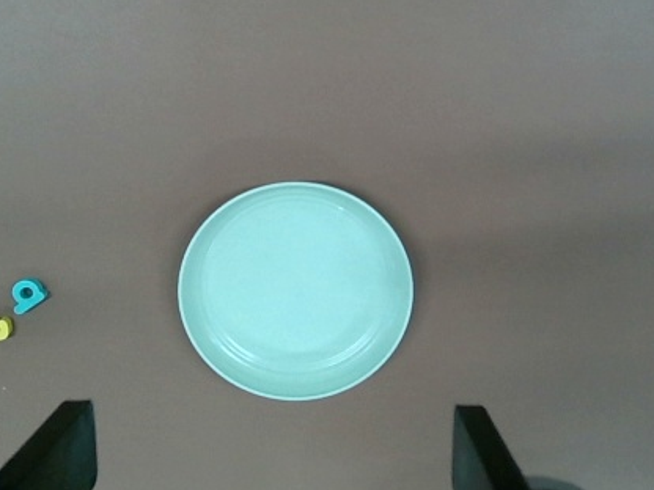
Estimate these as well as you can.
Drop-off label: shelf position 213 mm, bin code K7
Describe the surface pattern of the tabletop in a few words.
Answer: Plain, with no bold pattern
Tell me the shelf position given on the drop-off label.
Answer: 213 mm
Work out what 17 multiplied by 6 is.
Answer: 102
how far away is the green plate at pixel (296, 291) from the camera in this shot
(in m) Reply in plain English.
Answer: In this image, the depth of the green plate at pixel (296, 291) is roughly 0.539 metres.
Camera distance of the surface at (591, 294)? (in m) Reply in plain English.
Answer: From where the picture was taken, the surface at (591, 294) is about 0.551 metres away.
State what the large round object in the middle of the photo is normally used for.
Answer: It is a plate, normally used for serving or holding food.
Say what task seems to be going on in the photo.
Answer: The gripper seems to be positioned over a plate, perhaps to pick something up or place something, but the exact task isn't clear.
Determine the distance from the green plate at pixel (296, 291) to the surface at (93, 203). (in m) Reply in plain English.
Answer: The estimated distance from the surface at (93, 203) to the green plate at pixel (296, 291) is 0.189 metres.
the depth at the surface at (93, 203)? (in m) Reply in plain English.
Answer: The scene depth at the surface at (93, 203) is 0.512 metres.
